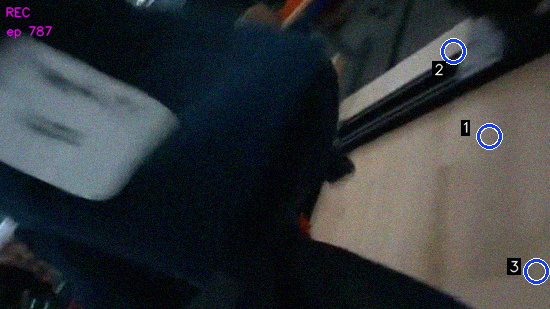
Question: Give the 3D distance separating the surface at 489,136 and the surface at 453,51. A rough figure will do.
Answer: 20 cm

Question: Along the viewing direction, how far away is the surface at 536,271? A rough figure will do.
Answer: 32 cm

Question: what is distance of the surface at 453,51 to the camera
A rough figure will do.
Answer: 60 cm

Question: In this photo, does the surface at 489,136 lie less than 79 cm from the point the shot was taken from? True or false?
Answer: True

